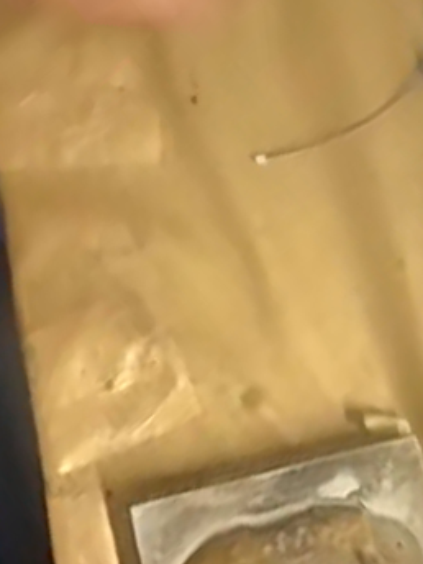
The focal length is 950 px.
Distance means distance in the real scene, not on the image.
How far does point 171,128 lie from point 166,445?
13.4cm

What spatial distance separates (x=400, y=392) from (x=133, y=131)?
0.16 metres

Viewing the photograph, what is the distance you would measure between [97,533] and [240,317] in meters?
0.10

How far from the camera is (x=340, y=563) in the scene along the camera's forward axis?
1.252 feet

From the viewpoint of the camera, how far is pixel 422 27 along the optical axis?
0.42 metres

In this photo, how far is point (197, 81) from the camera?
0.41 meters

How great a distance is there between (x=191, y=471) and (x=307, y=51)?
18.7cm

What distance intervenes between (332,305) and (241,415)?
0.06 m

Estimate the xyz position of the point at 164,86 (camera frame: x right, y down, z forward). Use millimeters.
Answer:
(-20, -86, 409)

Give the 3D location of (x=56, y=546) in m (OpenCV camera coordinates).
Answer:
(-0.063, 0.106, 0.392)

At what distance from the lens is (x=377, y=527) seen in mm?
379

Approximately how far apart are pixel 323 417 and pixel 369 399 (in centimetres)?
2.1

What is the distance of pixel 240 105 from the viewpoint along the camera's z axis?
0.41 m

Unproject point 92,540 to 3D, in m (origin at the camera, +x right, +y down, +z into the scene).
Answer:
(-0.048, 0.103, 0.393)

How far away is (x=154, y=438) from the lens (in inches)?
15.71

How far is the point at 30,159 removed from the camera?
0.40 metres

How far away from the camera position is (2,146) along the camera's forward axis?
0.40 meters

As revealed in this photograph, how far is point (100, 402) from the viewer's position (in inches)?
15.67

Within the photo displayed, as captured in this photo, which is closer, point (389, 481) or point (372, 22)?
point (389, 481)
